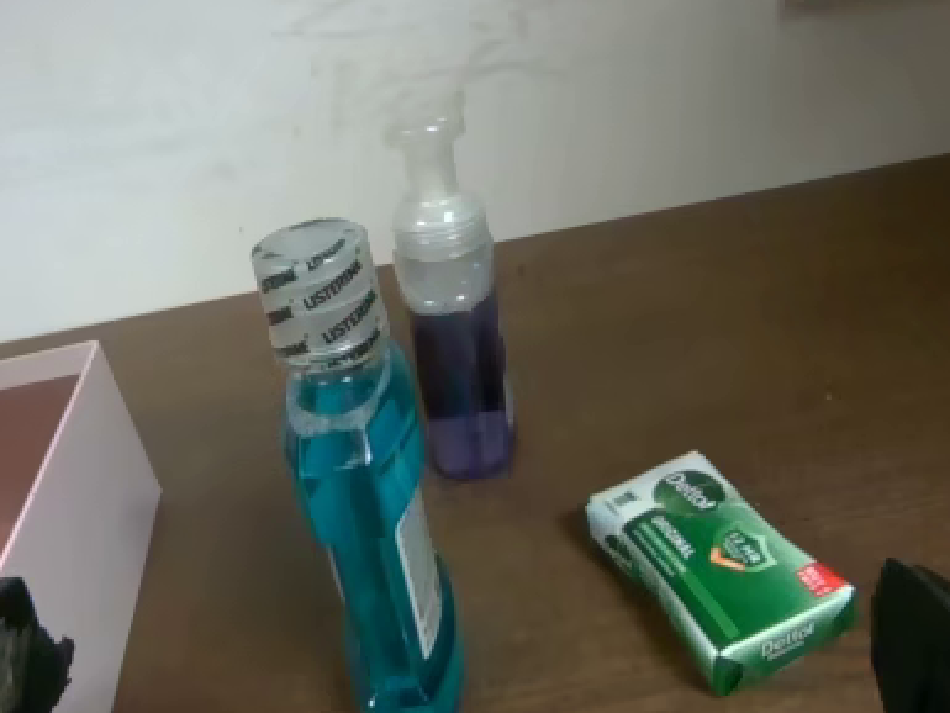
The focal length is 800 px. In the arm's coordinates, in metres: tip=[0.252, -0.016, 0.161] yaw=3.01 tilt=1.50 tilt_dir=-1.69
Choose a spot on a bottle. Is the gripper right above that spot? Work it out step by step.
Bottle: at (356, 437)
Where the gripper would land: below the image
Error right in the image ≈ -0.026 m
Error up in the image ≈ 0.105 m
Image right, in the arm's axes = (cos(yaw), sin(yaw)) = (cos(3.01), sin(3.01)) = (-0.991, 0.131)
Image up, in the arm's axes = (-sin(yaw), cos(yaw)) = (-0.131, -0.991)
Move = error right * image right + error up * image up = -0.026 * (-0.991, 0.131) + 0.105 * (-0.131, -0.991) = (0.012, -0.107) m
Target = tip + move = (0.252, -0.016) + (0.012, -0.107) = (0.264, -0.123) m
Distance to move = sqrt(0.012^2 + (-0.107)^2) = 0.108 m
Lined up (within 0.02 m)? 0.108 >= 0.02, so no
